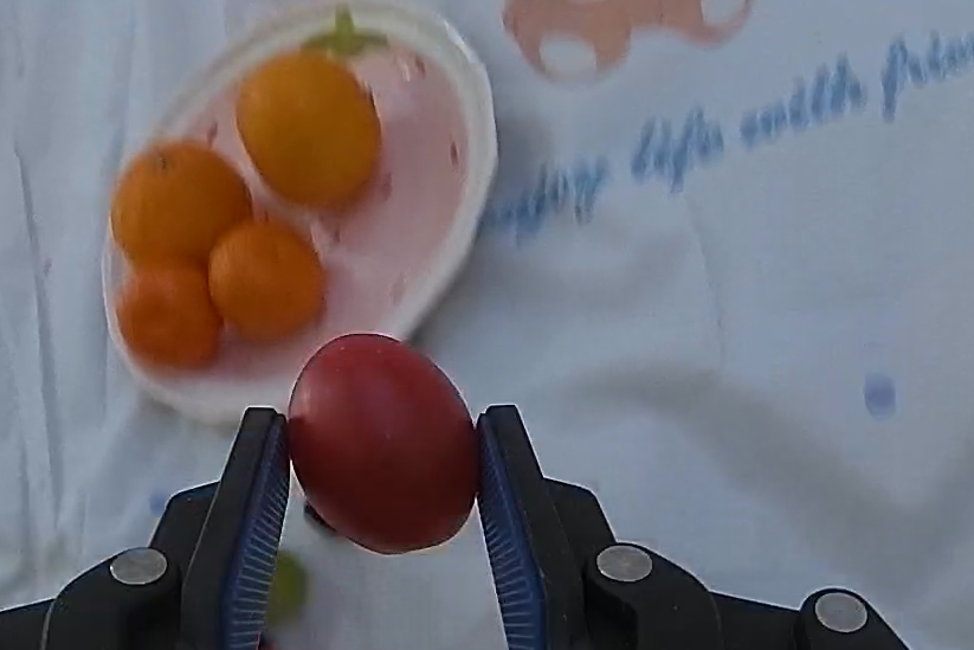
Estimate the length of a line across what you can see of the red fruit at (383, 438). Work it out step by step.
True span ≈ 3.8 cm
Opposite edges: (374, 334), (394, 554)
Apparent span = sqrt((394 - 374)^2 + (554 - 334)^2) = 221 px
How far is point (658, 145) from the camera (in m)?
0.237
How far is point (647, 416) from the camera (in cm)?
20.5
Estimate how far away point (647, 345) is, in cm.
21.3
